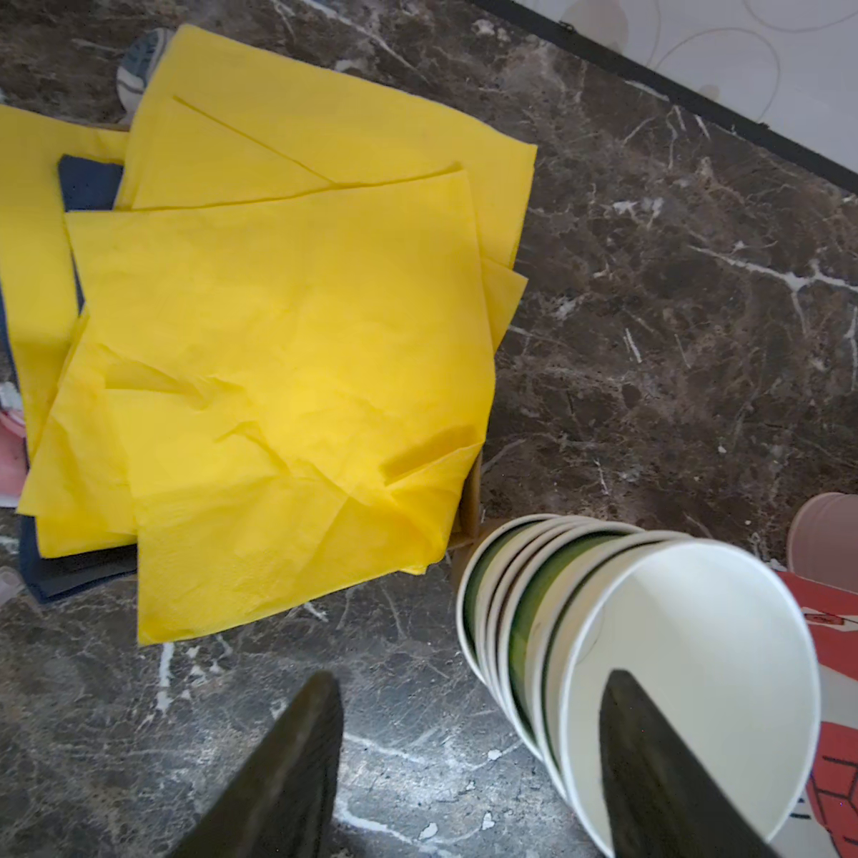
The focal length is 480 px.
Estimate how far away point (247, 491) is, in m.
0.251
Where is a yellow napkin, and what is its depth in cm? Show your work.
Pixel: (296, 319)
Edges: (268, 201), (335, 589)
Apparent span = sqrt((335 - 268)^2 + (589 - 201)^2) = 394 px
Physical span: about 19.0 cm
Distance = focal length * physical span / apparent span = 480 * 19.0 / 394 = 23.1 cm
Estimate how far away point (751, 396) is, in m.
0.383
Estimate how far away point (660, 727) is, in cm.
7.8
